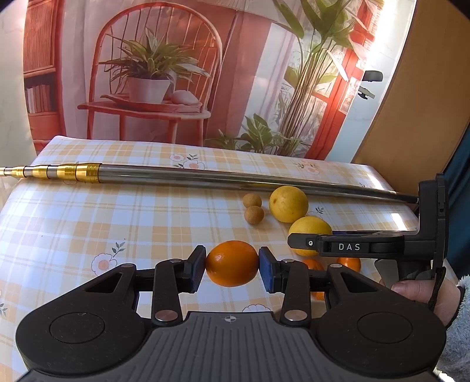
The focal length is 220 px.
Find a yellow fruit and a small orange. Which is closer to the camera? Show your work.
Yellow fruit: at (288, 200), depth ≈ 29.9 cm
Small orange: at (232, 263), depth ≈ 12.8 cm
Comparison: 12.8 < 29.9
Closer: small orange
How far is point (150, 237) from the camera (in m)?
0.255
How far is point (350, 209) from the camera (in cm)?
40.1
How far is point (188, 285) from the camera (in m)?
0.099
